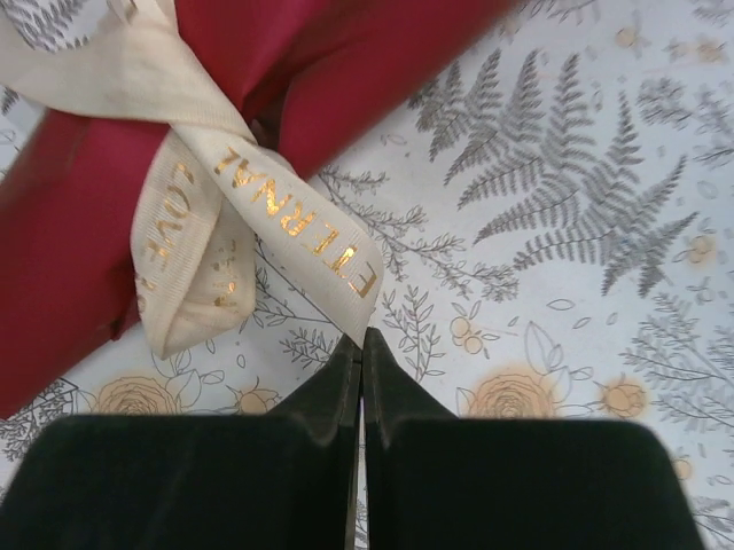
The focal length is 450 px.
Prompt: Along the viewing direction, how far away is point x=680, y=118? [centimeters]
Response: around 21.5 cm

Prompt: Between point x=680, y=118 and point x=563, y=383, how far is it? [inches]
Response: around 5.5 in

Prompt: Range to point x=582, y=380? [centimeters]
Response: around 21.3 cm

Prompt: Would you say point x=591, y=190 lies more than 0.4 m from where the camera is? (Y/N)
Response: N

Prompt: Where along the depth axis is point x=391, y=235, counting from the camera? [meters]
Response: around 0.207 m

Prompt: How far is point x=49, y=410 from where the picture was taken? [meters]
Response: around 0.199 m

